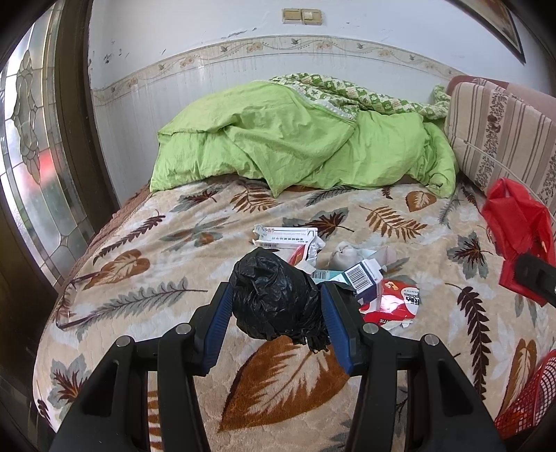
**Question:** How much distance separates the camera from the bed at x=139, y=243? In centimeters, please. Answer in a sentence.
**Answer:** Seen from the camera, the bed at x=139, y=243 lies at a depth of 42.7cm.

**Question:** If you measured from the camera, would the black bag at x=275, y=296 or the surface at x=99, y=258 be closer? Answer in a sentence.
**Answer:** In this photo, of the black bag at x=275, y=296 and the surface at x=99, y=258, the one closer to the camera is the black bag at x=275, y=296.

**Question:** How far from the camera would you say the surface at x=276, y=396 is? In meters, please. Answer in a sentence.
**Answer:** From the viewpoint of this photo, the surface at x=276, y=396 is 0.176m away.

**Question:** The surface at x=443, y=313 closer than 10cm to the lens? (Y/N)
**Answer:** N

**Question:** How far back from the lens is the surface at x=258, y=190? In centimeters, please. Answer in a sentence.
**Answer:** The surface at x=258, y=190 has a depth from the camera of 60.4cm.

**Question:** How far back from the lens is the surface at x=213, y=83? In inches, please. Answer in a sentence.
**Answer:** The z-distance from the camera to the surface at x=213, y=83 is 28.3in.

